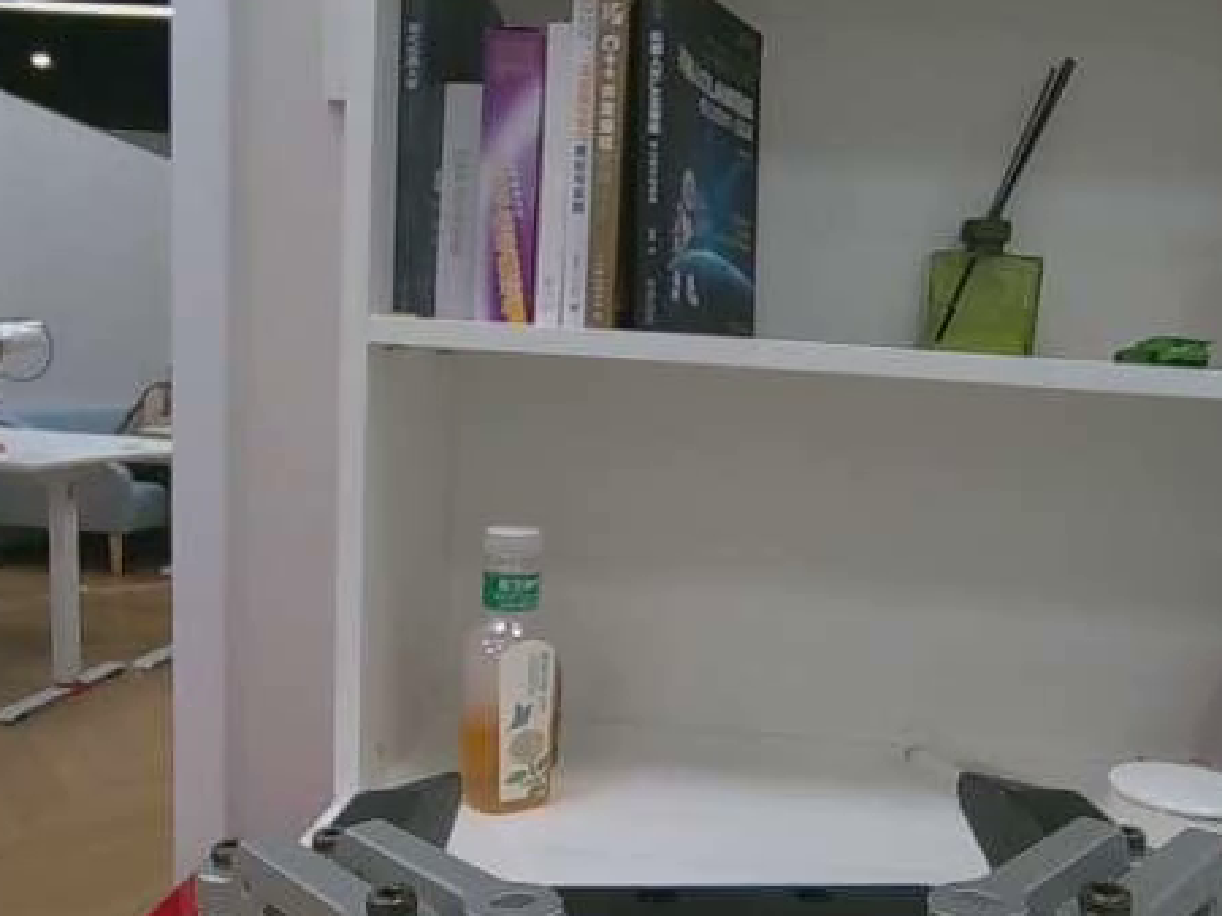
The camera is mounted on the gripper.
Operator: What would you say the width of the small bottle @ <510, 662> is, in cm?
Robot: 6.2
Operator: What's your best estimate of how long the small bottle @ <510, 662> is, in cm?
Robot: 19.7
